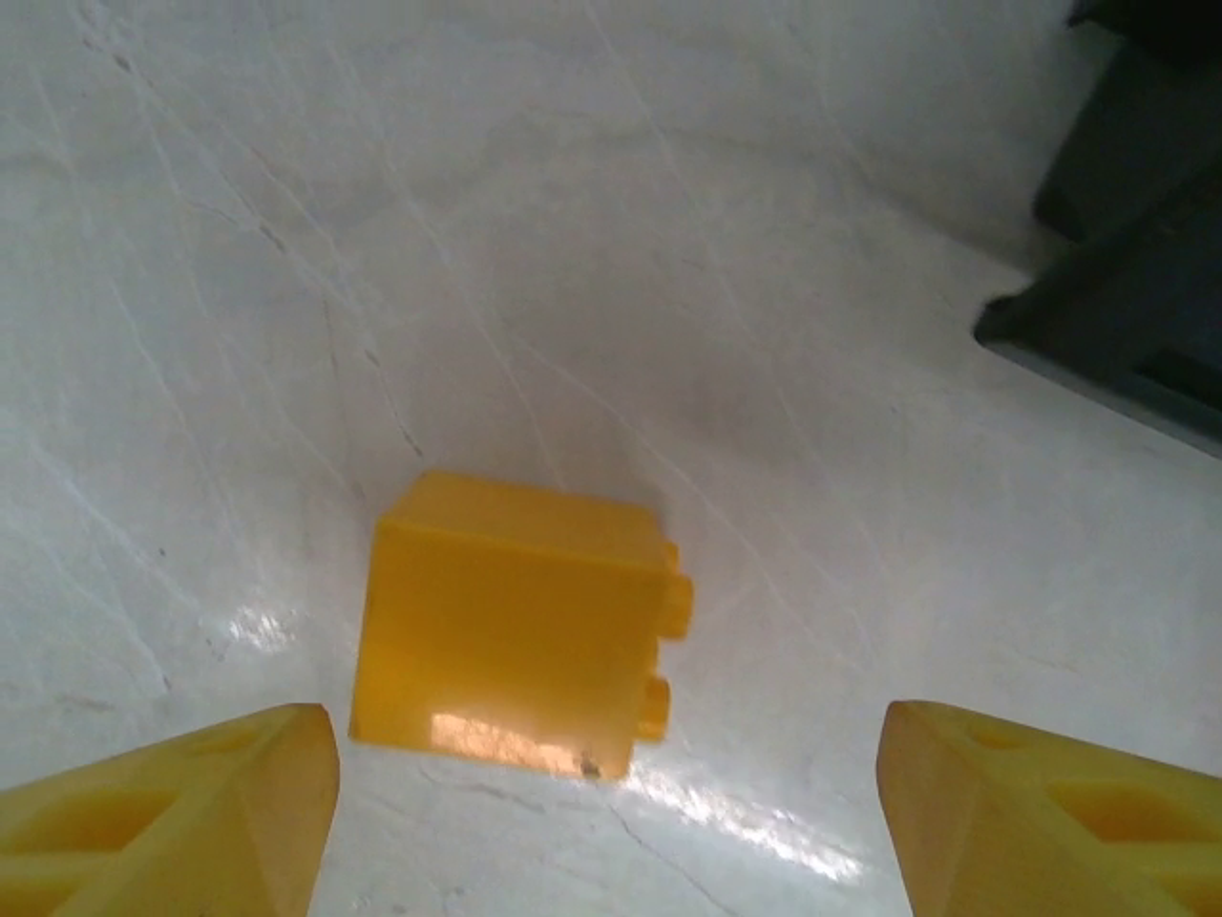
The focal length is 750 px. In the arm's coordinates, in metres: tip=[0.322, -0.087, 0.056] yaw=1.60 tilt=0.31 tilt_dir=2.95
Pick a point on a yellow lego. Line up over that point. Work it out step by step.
Yellow lego: at (516, 625)
Spot straight below the gripper: (602, 718)
Error right in the image ≈ -0.012 m
Error up in the image ≈ 0.013 m
Image right, in the arm's axes = (cos(yaw), sin(yaw)) = (cos(1.60), sin(1.60)) = (-0.029, 1.000)
Image up, in the arm's axes = (-sin(yaw), cos(yaw)) = (-1.000, -0.029)
Move = error right × image right + error up × image up = -0.012 × (-0.029, 1.000) + 0.013 × (-1.000, -0.029) = (-0.013, -0.012) m
Target = tip + move = (0.322, -0.087) + (-0.013, -0.012) = (0.309, -0.099) m
Distance to move = √((-0.013)² + (-0.012)²) = 0.018 m
Lined up before moving (within 0.02 m)? 0.018 < 0.02, so yes
